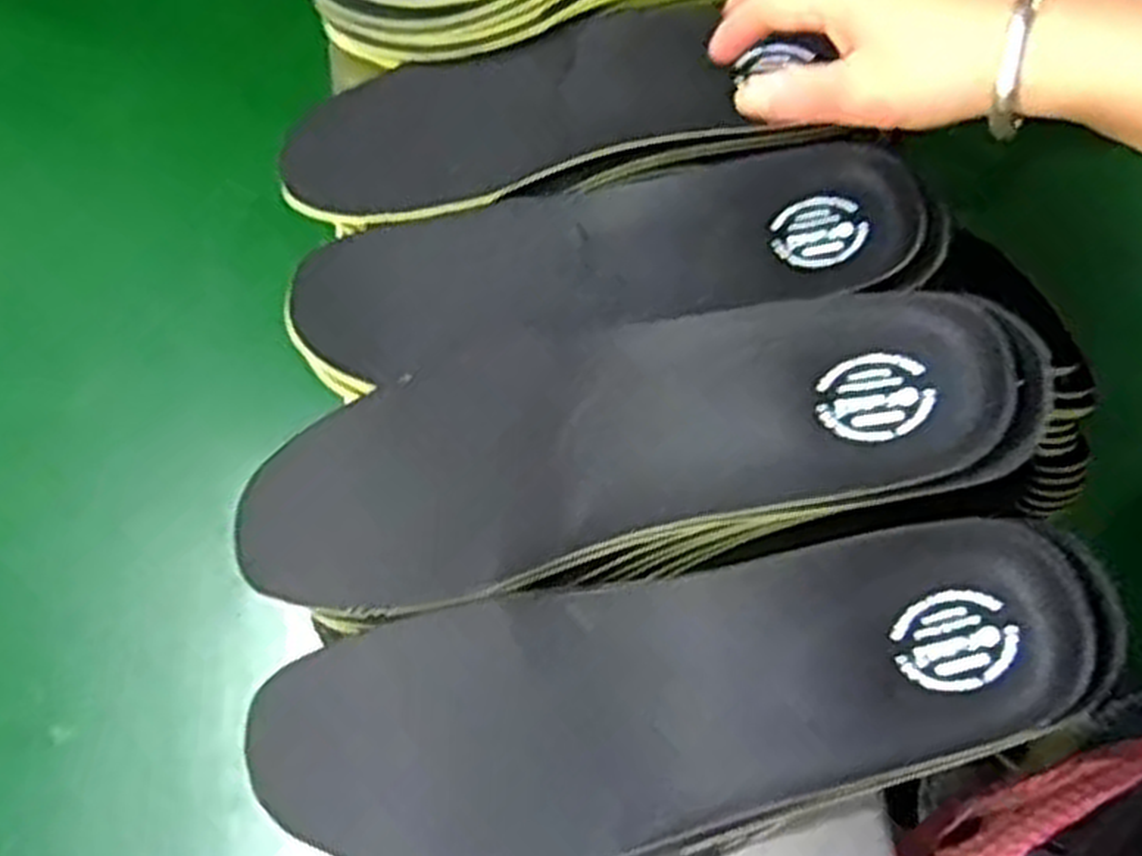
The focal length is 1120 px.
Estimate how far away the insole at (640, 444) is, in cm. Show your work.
Edge pixels: (235, 522), (1051, 376)
Physical size ≈ 34.3 cm
Apparent size = √((1051 − 235)² + (522 − 376)²) = 829 px
Distance from the camera = focal length × physical size / apparent size = 1120 × 34.3 / 829 = 46.3 cm
